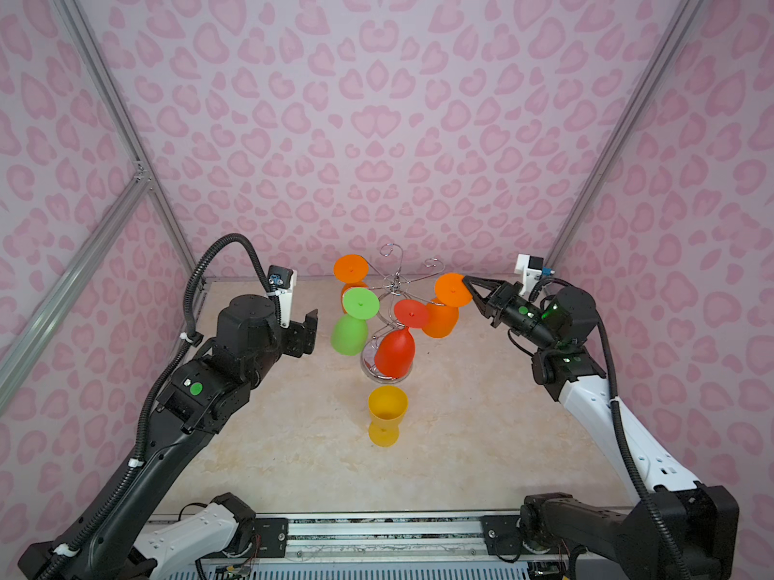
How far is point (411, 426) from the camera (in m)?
0.90
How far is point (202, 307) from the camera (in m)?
1.18
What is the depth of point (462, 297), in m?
0.70
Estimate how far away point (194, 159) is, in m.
0.94
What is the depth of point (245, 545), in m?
0.68
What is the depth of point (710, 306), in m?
0.71
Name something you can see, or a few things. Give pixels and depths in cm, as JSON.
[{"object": "red plastic wine glass", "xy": [394, 355], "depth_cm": 77.1}, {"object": "yellow plastic wine glass", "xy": [387, 408], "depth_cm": 85.0}, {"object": "aluminium base rail", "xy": [275, 545], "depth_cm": 73.8}, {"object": "green plastic wine glass", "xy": [349, 331], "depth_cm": 79.4}, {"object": "chrome wire wine glass rack", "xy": [395, 289], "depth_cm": 77.4}]
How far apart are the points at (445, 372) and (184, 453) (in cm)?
73.9
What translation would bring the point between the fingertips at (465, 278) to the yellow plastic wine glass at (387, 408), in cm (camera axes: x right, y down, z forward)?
-14.1, 29.5, 13.2
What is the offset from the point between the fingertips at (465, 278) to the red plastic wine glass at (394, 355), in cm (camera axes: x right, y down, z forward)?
-13.5, 15.9, 5.3
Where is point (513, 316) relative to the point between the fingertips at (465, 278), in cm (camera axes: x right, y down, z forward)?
6.6, 7.4, -7.1
